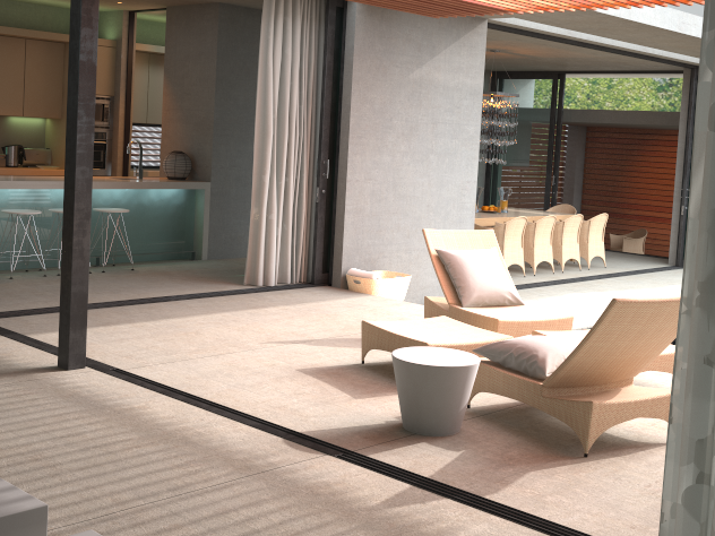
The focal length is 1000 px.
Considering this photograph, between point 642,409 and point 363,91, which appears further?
point 363,91

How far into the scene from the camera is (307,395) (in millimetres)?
5969

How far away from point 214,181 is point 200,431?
6.73m

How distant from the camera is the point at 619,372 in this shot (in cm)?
548

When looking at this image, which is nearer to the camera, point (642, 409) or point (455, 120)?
point (642, 409)

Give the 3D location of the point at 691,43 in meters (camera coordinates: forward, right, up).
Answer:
(12.67, 4.29, 2.88)

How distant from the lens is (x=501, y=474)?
476 cm

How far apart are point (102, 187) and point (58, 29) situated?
3371 millimetres

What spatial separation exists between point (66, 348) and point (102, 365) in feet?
0.87

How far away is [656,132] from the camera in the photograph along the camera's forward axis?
69.6 ft

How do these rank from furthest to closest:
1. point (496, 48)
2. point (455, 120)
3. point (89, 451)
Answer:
point (496, 48)
point (455, 120)
point (89, 451)

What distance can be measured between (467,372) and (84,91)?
2.82m

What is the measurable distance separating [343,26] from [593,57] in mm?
6650

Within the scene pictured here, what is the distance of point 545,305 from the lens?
11.7m

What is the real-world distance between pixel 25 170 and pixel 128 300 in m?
4.14

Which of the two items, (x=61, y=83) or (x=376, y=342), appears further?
(x=61, y=83)

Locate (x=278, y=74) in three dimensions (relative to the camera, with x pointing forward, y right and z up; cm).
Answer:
(967, -77, 190)

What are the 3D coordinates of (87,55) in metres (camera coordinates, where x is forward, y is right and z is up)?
(5.93, -1.62, 1.27)

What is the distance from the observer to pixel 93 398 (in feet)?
18.3

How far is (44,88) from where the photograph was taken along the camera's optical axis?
40.2 feet

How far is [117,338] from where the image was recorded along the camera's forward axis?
284 inches

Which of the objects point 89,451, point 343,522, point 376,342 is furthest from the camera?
point 376,342

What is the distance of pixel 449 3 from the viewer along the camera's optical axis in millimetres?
8876
